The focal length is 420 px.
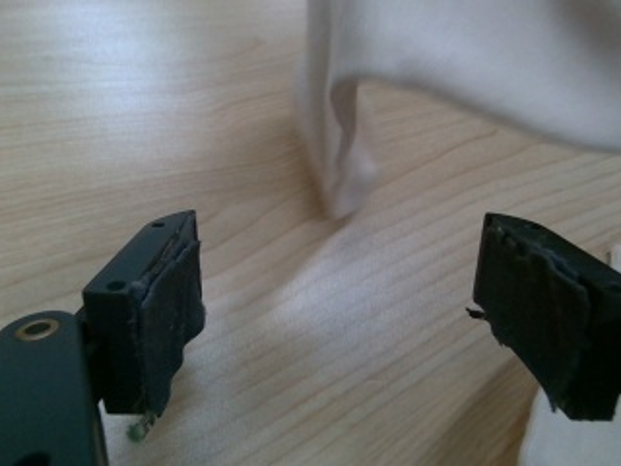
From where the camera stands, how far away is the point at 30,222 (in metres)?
0.12

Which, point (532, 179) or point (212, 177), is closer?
point (212, 177)

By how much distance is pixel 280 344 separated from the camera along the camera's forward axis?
120 mm

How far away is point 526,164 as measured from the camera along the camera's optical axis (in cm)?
21.1

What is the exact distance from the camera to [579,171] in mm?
219

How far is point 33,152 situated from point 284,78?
11.1 cm

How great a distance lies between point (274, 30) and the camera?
222mm

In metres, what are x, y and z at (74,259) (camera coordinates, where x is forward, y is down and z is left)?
(0.118, 0.008, 0.068)

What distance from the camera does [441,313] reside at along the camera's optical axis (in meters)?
0.14

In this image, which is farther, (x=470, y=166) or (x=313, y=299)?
(x=470, y=166)

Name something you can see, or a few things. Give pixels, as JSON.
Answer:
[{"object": "raised sock", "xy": [509, 66]}]

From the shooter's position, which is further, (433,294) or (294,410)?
(433,294)

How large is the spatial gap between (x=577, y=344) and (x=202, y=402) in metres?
0.08

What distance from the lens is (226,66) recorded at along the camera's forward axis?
0.19m

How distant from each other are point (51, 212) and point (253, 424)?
0.09 meters

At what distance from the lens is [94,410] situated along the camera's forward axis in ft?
0.17

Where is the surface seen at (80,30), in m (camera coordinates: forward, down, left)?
(0.180, -0.089, 0.101)

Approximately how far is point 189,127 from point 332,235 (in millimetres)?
71
